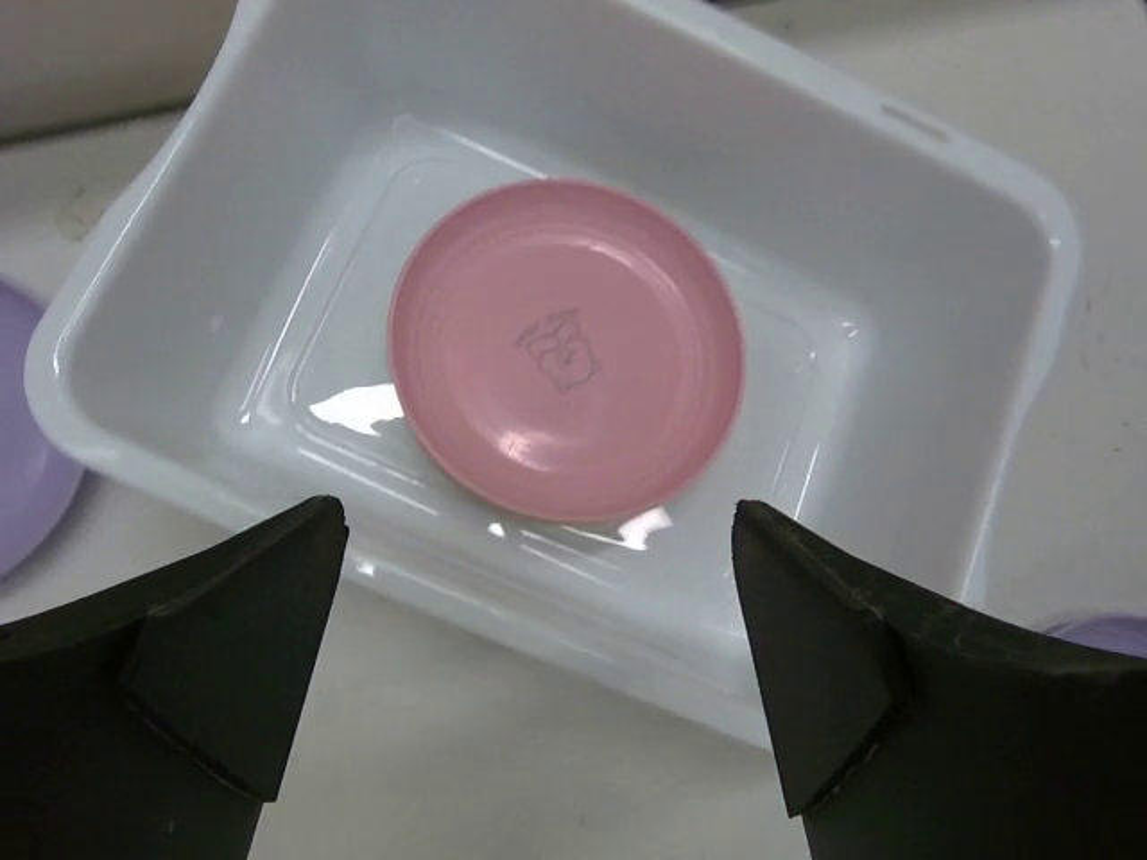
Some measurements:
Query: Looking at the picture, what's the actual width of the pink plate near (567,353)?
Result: About 20.0 cm.
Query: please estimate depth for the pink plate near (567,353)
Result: 40.7 cm from the camera.
